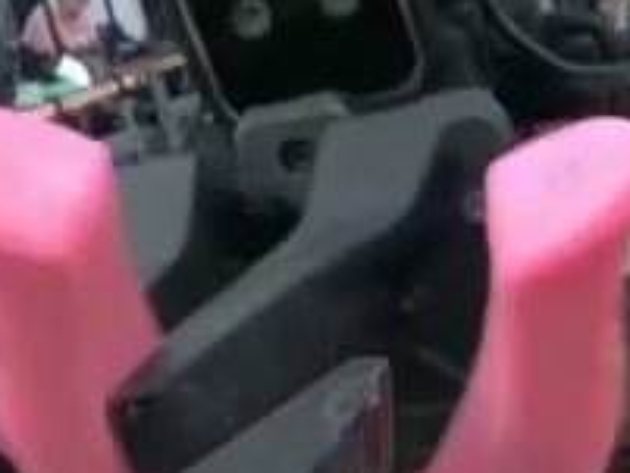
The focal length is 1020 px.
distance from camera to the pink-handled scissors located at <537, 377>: 9 centimetres
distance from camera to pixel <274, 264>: 14 centimetres
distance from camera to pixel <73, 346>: 10 centimetres
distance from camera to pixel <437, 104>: 16 centimetres
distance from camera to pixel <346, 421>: 9 centimetres
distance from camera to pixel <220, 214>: 18 centimetres
